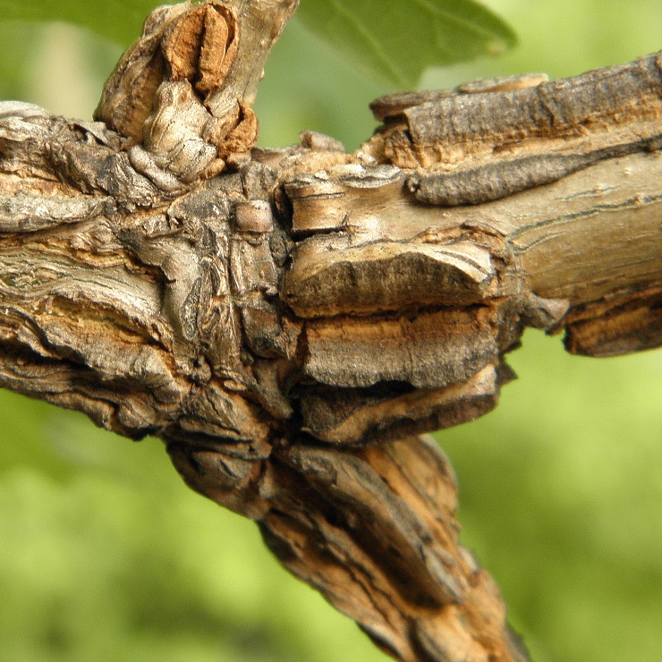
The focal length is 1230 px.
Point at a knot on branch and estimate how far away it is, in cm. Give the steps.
Location: (180, 97)
Edge pixels: (177, 193), (186, 3)
Span in the image = √((186 - 177)² + (193 - 3)²) = 190 px
Real span ≈ 1.6 cm
Depth = focal length × real span / span in the image = 1230 × 1.6 / 190 = 10.4 cm
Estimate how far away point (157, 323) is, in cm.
10.1
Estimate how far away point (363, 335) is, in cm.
10.1
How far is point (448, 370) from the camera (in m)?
0.097
